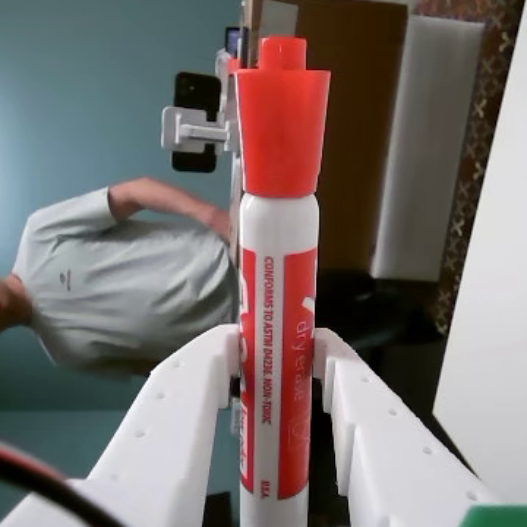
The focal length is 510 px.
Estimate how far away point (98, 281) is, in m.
1.246
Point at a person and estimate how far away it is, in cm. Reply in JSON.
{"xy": [92, 281], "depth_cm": 124.6}
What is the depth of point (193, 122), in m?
0.836
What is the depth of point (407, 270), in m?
0.944
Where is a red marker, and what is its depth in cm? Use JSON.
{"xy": [275, 312], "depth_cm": 13.8}
